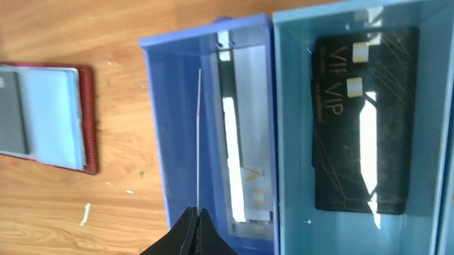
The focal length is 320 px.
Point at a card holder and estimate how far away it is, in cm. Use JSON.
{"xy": [36, 102], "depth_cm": 31.0}
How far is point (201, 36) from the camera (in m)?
0.164
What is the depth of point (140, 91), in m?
0.273
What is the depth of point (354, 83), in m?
0.195
